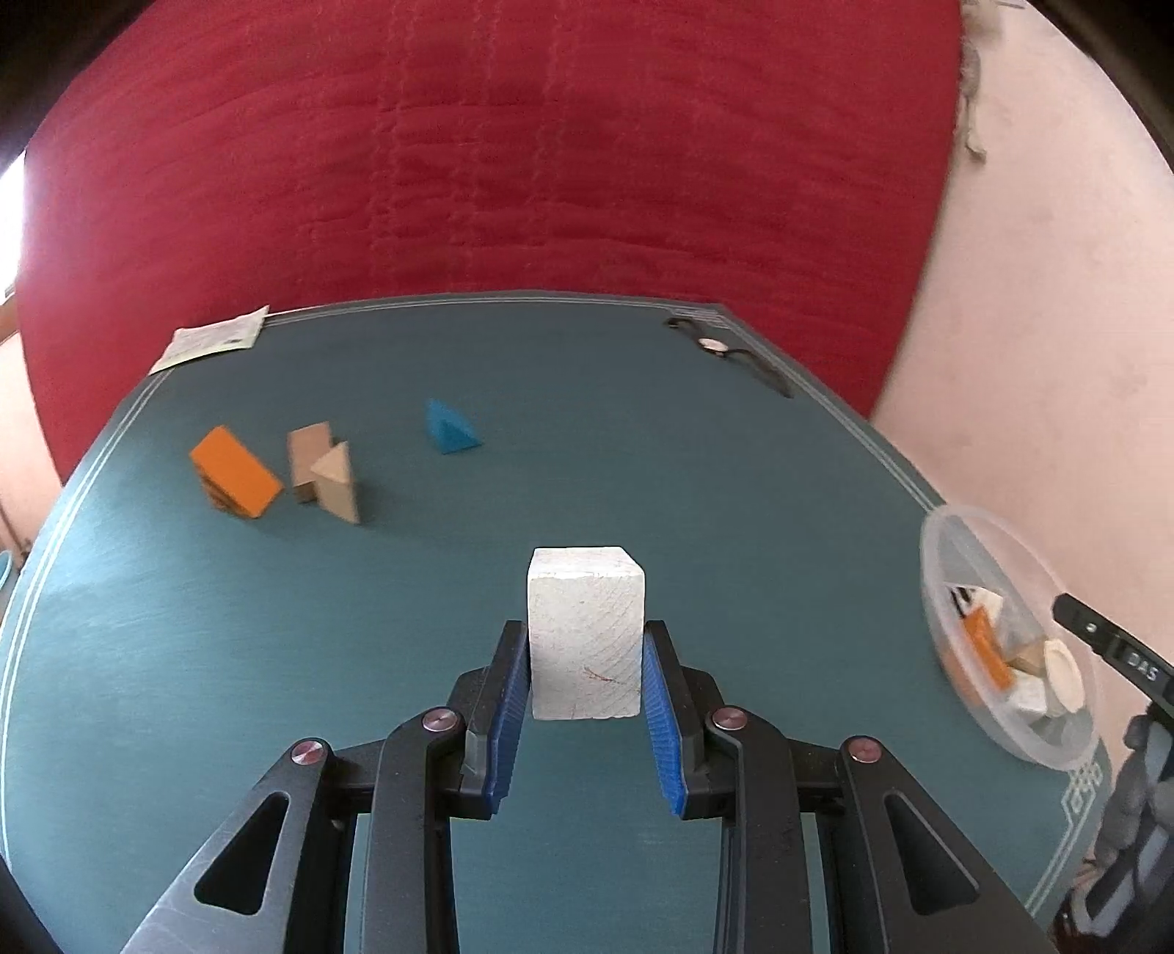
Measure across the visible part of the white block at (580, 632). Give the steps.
True span: about 2.9 cm
Opposite edges: (529, 634), (642, 631)
Span in the image = sqrt((642 - 529)^2 + (634 - 631)^2) = 113 px
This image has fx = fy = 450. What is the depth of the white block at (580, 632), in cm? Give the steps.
Depth = focal length * true span / span in the image = 450 * 2.9 / 113 = 11.5 cm
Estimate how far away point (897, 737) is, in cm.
16.5
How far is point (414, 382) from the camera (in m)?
0.330
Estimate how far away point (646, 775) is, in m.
0.149
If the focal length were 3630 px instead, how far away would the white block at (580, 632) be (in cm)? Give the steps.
Depth = focal length * true span / span in the image = 3630 * 2.9 / 113 = 93.2 cm
